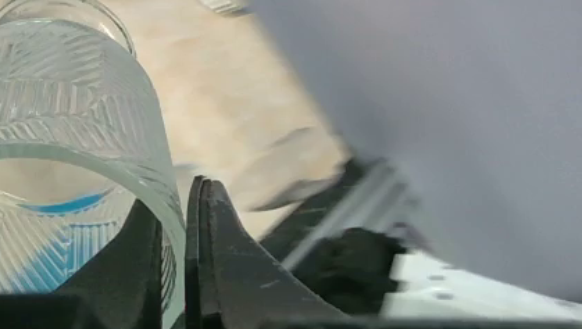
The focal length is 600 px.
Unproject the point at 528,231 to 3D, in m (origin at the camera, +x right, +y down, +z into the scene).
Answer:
(0.319, 0.089, 0.898)

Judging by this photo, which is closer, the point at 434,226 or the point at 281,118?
the point at 281,118

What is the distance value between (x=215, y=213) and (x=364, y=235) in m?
0.53

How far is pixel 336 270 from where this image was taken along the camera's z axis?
61.7cm

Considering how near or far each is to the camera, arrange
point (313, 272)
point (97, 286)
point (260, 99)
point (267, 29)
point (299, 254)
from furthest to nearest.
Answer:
point (267, 29) > point (260, 99) > point (299, 254) > point (313, 272) > point (97, 286)

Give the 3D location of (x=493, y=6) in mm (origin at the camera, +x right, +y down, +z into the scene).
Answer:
(247, -197, 780)

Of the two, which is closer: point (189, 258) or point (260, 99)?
point (189, 258)

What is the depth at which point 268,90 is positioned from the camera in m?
0.84

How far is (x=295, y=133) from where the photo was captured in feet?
2.78

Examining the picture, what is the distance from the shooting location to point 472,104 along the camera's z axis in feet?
2.80

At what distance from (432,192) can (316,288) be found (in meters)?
0.37

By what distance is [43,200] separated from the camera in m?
0.16

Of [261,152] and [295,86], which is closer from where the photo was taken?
[261,152]

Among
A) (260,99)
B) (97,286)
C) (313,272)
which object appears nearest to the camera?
(97,286)

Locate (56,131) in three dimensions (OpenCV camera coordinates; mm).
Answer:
(-45, -6, 109)

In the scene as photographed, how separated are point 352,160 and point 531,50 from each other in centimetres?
28.1

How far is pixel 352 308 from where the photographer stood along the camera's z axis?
1.39 inches

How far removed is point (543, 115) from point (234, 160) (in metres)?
0.39

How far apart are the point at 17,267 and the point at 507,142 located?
0.79 m

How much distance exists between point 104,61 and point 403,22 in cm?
75.7

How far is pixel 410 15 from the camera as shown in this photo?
2.745 ft

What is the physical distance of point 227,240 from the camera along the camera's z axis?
0.10m

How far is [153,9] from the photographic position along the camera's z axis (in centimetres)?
74.9
